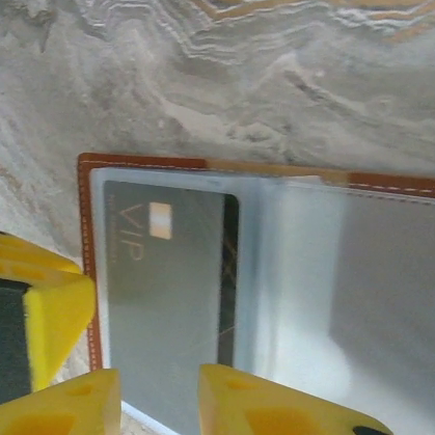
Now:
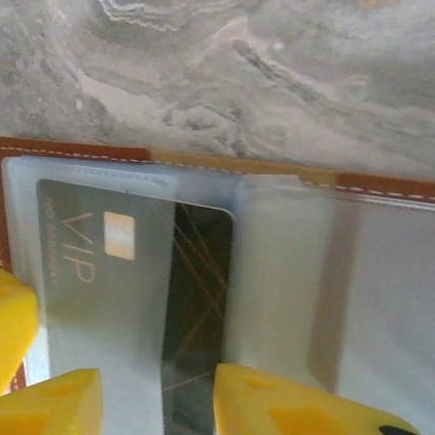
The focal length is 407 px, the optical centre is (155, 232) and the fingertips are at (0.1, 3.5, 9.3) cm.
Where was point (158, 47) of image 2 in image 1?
[225, 77]
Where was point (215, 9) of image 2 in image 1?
[270, 47]
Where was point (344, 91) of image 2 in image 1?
[373, 108]
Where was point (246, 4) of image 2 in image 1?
[295, 43]
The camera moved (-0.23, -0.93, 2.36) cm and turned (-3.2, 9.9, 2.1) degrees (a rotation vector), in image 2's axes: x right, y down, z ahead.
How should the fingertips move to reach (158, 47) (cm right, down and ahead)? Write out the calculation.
In image 1: (225, 77)
Lens distortion: small
Without the rotation = (225, 77) rotated by (3.2, -9.9, -2.1) degrees = (149, 51)
Shift in x = 149 − 158 = -9 px, too small to triangulate
Depth ≈ 9.2 cm
Right of the camera = (x − centre x) × depth / focal length = (158 − 155) × 9.2 / 407 = 0.1 cm
Down from the camera = (y − centre y) × depth / focal length = (47 − 232) × 9.2 / 407 = -4.2 cm
Offset = (right, down, depth) − fingertips = (0.1, -4.2, 9.2) − (0.1, 3.5, 9.3) = (0.0, -7.7, -0.1) cm
Between the fingers? no
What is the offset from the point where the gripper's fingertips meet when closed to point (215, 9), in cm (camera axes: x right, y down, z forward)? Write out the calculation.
In image 1: (270, 47)
Lens distortion: small
Without the rotation = (270, 47) rotated by (3.2, -9.9, -2.1) degrees = (192, 22)
Shift in x = 192 − 215 = -23 px
Pixels from centre = 192 − 155 = 37 px
Depth = (focal length × move right − pixels from centre × move ahead) / shift = (407 × (-0.23) − 37 × 2.36) / (-23) = (-93.61 − 87.32) / (-23) = -180.93 / (-23) = 7.9 cm
Right of the camera = (x − centre x) × depth / focal length = (215 − 155) × 7.9 / 407 = 1.2 cm
Down from the camera = (y − centre y) × depth / focal length = (9 − 232) × 7.9 / 407 = -4.3 cm
Offset = (right, down, depth) − fingertips = (1.2, -4.3, 7.9) − (0.1, 3.5, 9.3) = (1.1, -7.8, -1.4) cm
Between the fingers? no
